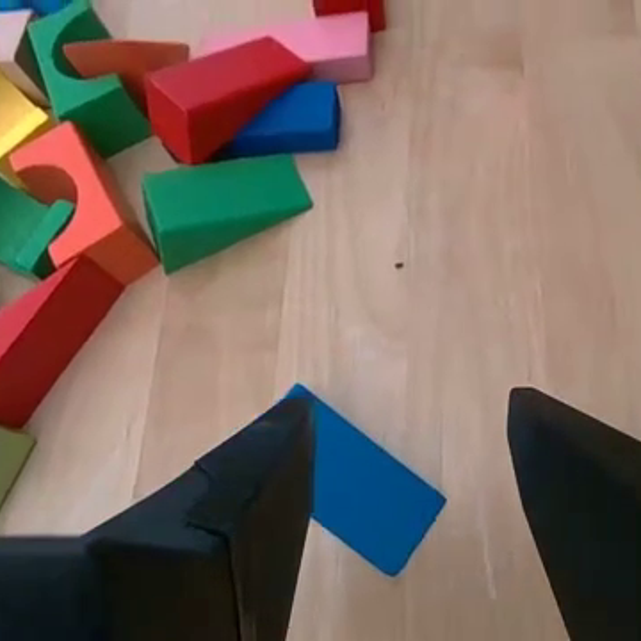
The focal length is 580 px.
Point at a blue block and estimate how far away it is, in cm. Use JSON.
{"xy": [376, 506], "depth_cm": 17.7}
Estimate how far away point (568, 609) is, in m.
0.082
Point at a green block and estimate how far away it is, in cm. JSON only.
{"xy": [214, 203], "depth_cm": 21.7}
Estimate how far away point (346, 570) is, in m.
0.179
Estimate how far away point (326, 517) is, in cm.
17.4
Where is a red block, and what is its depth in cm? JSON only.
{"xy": [210, 91], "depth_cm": 21.5}
